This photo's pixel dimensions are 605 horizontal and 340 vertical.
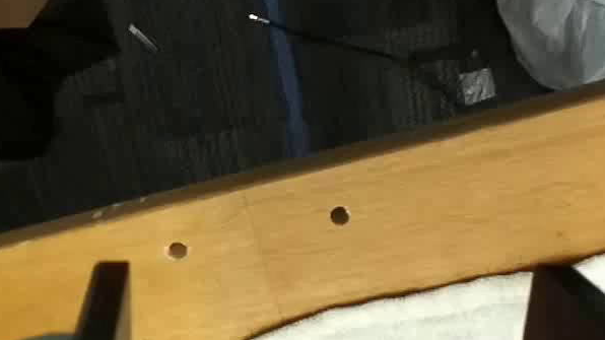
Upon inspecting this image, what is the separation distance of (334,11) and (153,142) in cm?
37.8

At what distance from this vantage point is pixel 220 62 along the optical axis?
124.2 cm

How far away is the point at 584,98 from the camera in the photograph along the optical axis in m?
0.34

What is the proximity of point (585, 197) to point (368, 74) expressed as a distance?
36.06 inches

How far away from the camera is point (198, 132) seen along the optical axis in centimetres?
128.3

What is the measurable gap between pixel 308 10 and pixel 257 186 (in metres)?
0.91

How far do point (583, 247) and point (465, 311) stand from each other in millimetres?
60

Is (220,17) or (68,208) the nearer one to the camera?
(220,17)

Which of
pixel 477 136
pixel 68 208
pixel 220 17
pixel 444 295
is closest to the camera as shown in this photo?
pixel 477 136

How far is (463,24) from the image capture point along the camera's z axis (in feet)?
4.04

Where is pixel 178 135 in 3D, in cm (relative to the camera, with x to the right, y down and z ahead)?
(-21.8, -6.0, 128.6)

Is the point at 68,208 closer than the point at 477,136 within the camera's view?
No

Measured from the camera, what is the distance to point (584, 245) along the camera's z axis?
365mm

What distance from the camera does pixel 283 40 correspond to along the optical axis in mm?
1233

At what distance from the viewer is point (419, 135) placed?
353 millimetres

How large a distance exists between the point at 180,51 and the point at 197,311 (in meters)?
0.91

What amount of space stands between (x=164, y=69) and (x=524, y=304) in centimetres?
96.0

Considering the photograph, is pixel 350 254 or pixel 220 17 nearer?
pixel 350 254

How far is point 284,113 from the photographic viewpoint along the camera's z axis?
1.27 metres

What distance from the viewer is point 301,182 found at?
13.81 inches

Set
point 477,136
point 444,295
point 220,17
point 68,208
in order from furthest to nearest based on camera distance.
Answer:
point 68,208 → point 220,17 → point 444,295 → point 477,136

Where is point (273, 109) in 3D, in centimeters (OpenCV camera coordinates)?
(-5.2, -10.3, 127.2)

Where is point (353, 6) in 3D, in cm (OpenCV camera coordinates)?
(7.8, -26.0, 121.6)
